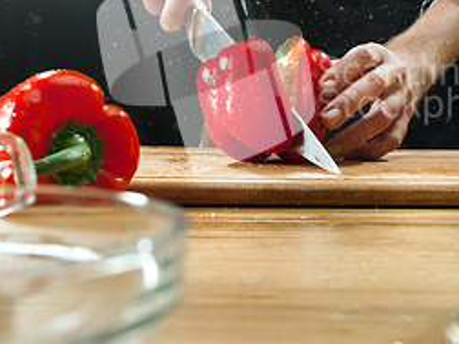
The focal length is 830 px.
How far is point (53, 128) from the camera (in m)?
0.581
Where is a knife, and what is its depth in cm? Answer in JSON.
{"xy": [215, 44], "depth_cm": 78.9}
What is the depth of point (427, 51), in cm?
92.8
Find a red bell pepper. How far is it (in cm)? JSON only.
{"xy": [68, 131], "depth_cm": 58.4}
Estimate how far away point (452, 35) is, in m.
0.960
